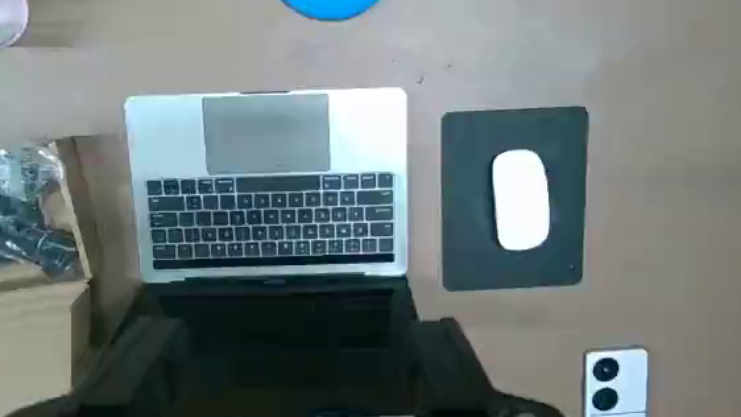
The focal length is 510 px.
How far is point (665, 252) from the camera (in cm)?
58.6
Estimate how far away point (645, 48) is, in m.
0.55
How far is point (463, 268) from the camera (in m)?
0.59
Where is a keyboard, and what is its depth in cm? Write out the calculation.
Pixel: (310, 218)
Edges: (149, 224), (394, 217)
Apparent size = √((394 - 149)² + (224 - 217)²) = 245 px
Actual size ≈ 27.6 cm
Distance from the camera = focal length · actual size / apparent size = 510 · 27.6 / 245 = 57.5 cm
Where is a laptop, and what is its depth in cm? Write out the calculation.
Pixel: (255, 184)
Edges: (131, 189), (405, 181)
Apparent size = √((405 - 131)² + (189 - 181)²) = 274 px
Actual size ≈ 30.5 cm
Distance from the camera = focal length · actual size / apparent size = 510 · 30.5 / 274 = 56.8 cm
